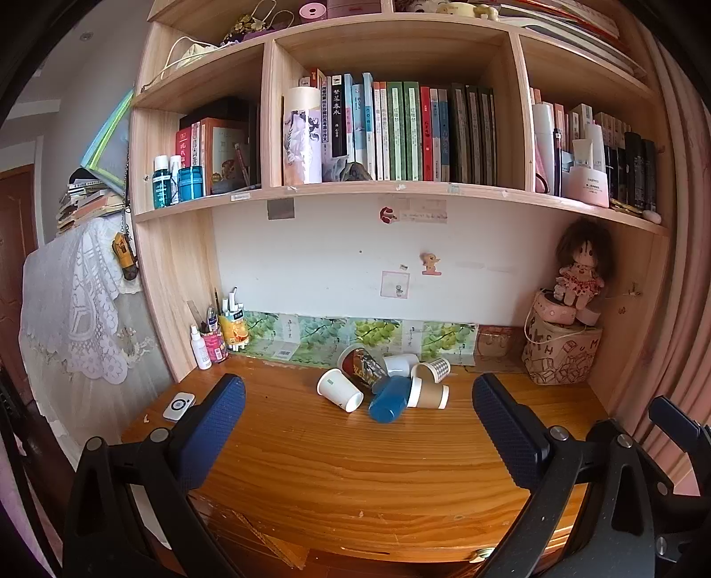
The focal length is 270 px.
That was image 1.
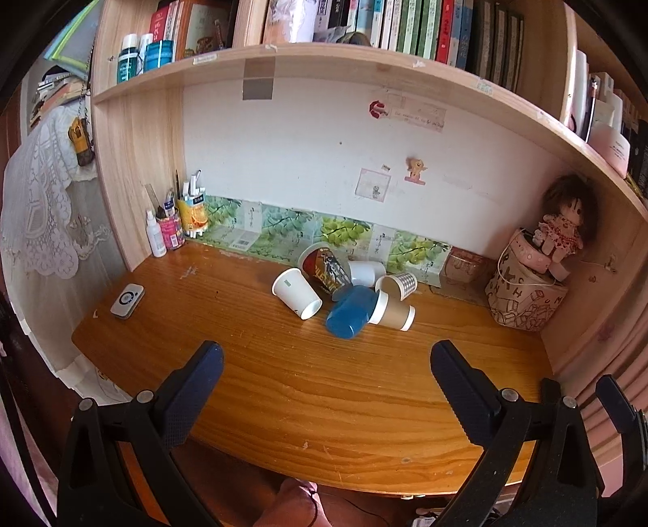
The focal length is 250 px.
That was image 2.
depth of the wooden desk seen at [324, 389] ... 37.8 centimetres
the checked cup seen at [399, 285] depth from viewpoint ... 50.7 centimetres
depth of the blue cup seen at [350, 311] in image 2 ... 45.3 centimetres
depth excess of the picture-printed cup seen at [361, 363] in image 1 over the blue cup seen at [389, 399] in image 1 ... 10.1 centimetres
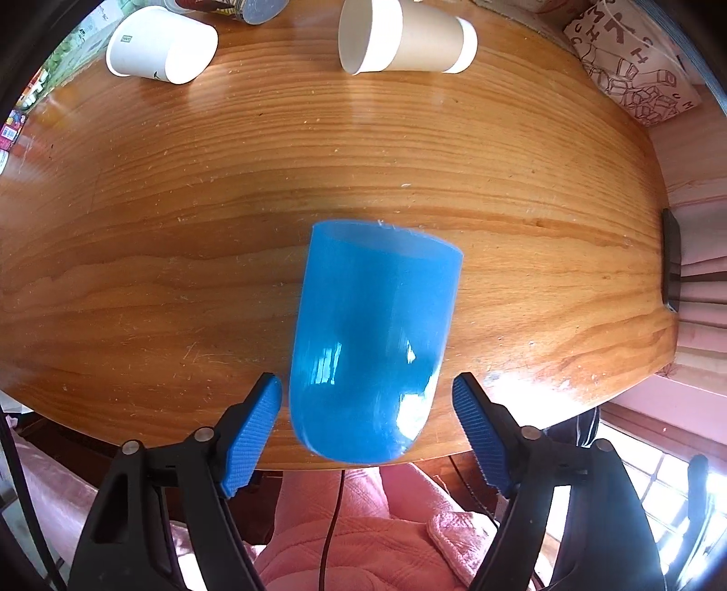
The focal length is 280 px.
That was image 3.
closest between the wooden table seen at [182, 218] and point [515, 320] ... The wooden table seen at [182, 218]
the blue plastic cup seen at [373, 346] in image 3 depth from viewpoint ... 9.8 centimetres
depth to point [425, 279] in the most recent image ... 10.2 centimetres
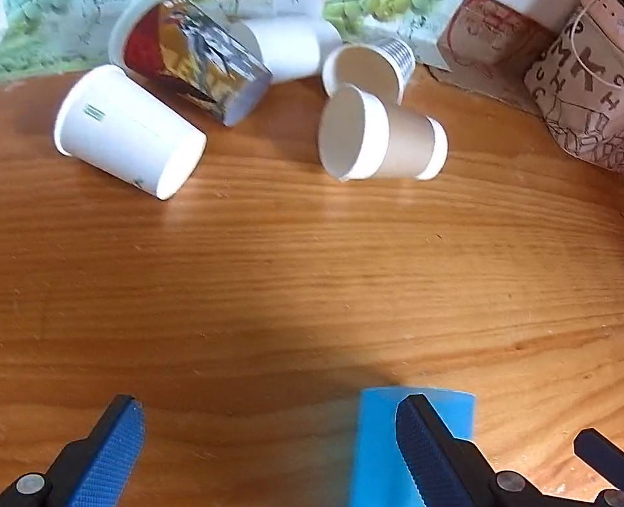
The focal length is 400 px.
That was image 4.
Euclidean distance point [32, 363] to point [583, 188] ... 60.9 centimetres
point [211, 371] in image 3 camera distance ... 15.0 centimetres
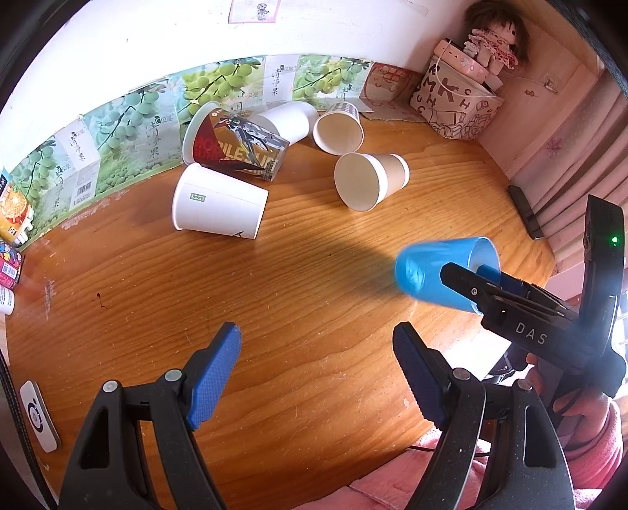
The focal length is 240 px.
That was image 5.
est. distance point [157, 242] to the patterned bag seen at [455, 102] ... 59.8 centimetres
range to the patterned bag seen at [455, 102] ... 36.8 centimetres
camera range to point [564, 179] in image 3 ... 18.1 centimetres
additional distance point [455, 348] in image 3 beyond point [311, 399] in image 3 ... 6.7 centimetres
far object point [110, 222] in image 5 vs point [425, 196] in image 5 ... Point [425, 196] in image 5
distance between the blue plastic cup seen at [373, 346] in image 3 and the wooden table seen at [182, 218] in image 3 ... 14.5 centimetres
